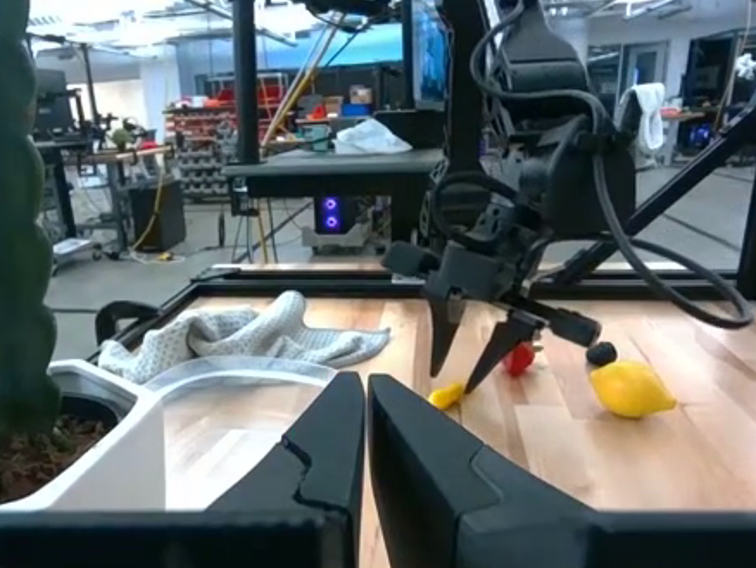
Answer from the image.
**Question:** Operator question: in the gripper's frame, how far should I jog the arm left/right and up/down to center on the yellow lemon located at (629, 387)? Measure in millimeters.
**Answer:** 254 right / 174 down

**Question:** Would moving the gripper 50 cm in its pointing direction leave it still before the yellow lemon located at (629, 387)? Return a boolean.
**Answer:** False

